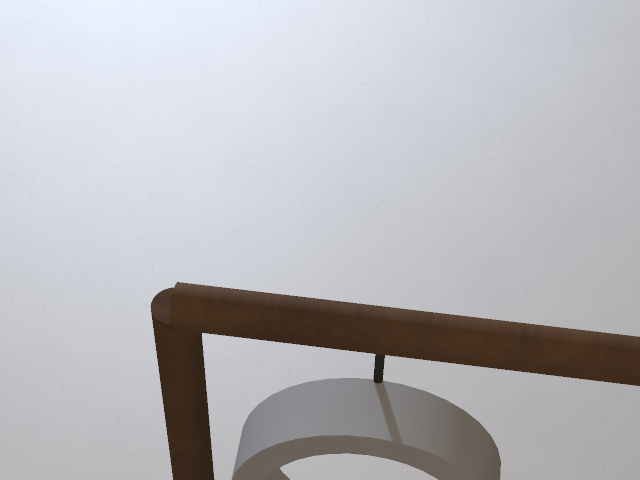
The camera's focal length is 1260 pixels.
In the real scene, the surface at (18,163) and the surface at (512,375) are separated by 18.9 inches, point to point.
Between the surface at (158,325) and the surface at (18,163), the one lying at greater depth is the surface at (18,163).
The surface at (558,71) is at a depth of 48.6 inches.
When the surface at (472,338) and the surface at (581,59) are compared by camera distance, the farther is the surface at (581,59).
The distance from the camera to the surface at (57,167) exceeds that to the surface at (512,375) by 5.8 inches.
